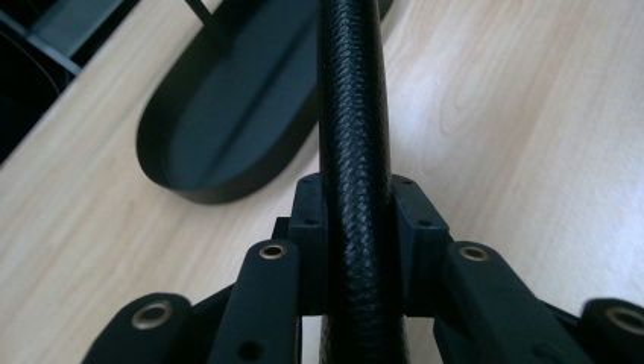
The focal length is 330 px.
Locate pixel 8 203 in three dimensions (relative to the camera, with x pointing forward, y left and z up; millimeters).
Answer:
(360, 345, -24)

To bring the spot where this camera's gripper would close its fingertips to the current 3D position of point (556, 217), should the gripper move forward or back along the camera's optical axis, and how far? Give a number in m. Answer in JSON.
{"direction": "forward", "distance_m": 0.064}

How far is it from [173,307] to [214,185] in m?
0.177

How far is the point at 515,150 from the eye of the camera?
199 mm

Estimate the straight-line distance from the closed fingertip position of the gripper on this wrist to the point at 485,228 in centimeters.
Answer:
11.4

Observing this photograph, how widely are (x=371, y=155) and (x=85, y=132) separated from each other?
39.1 centimetres

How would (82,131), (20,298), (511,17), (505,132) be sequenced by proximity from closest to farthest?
(505,132) < (511,17) < (20,298) < (82,131)

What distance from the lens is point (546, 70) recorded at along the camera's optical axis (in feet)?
0.699

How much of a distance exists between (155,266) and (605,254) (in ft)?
0.946

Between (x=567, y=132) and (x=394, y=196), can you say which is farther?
(x=567, y=132)

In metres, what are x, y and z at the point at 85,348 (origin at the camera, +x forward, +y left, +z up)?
(0.247, 0.179, -0.126)

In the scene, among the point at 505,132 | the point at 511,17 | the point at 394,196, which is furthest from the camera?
the point at 511,17

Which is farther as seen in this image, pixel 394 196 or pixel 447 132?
pixel 447 132

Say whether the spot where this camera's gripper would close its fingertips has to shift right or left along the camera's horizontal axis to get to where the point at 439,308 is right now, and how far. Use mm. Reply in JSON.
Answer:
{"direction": "right", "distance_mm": 18}

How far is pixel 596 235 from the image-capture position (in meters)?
0.168

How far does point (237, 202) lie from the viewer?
0.834 feet

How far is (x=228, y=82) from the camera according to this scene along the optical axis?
0.314 metres

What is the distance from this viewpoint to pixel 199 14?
11.64 inches

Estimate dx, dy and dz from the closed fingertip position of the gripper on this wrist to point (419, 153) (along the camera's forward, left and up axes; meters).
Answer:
(0.107, -0.056, 0.026)

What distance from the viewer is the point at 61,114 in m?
0.399

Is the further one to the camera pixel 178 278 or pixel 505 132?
pixel 178 278

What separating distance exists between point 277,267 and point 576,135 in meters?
0.205

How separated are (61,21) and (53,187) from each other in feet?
4.376

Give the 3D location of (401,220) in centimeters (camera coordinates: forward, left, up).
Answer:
(8.6, -2.1, -1.0)

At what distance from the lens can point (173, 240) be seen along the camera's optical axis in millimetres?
260

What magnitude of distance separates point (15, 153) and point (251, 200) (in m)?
0.354

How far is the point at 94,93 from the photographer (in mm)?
393
